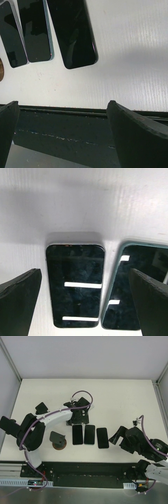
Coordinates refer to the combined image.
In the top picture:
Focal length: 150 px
Q1. What's the fingertip-to-target distance if the target is the black rail located at (63,129)? Report lengths in mm.
A1. 235mm.

